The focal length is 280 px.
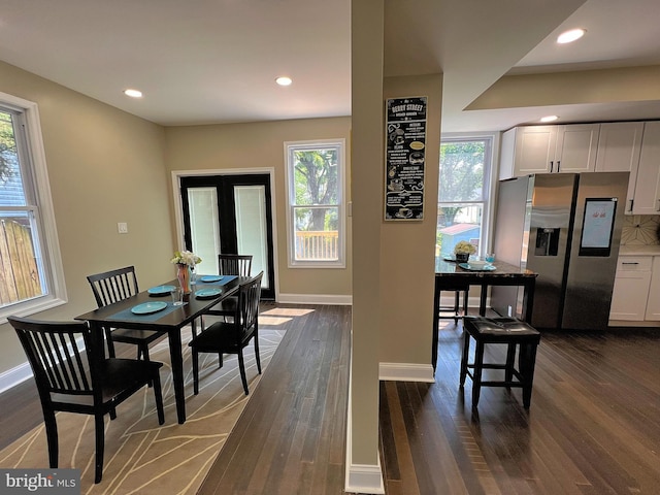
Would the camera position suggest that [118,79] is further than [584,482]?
Yes

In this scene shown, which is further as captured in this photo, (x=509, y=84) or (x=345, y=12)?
(x=509, y=84)

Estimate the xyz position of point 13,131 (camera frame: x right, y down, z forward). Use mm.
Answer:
(-2872, -1054, 2504)

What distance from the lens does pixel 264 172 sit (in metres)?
4.12

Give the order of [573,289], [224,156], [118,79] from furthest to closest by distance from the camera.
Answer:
[224,156] → [573,289] → [118,79]

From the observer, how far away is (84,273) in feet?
9.92

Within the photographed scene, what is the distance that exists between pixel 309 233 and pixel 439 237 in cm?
193

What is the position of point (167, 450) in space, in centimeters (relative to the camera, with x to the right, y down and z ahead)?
(-101, 125, 171)

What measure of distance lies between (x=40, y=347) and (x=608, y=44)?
4373 mm

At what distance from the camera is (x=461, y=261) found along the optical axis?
2748 millimetres

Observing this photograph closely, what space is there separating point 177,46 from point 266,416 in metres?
2.88

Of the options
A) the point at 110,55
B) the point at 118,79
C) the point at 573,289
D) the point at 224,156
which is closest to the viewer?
the point at 110,55

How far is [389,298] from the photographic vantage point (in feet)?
7.54

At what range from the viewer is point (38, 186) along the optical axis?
2.62 meters

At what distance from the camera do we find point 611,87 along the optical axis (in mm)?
2605

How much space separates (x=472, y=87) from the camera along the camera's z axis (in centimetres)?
236

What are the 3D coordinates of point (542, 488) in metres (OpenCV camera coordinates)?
(1.11, 1.26, 1.44)

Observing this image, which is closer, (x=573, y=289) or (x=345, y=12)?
(x=345, y=12)

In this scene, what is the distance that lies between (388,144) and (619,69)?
246 centimetres

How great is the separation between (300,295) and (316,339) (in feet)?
4.25

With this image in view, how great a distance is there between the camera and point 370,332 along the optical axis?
1.37 meters

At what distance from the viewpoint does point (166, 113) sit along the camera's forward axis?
3.66 m

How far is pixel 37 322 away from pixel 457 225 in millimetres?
4236
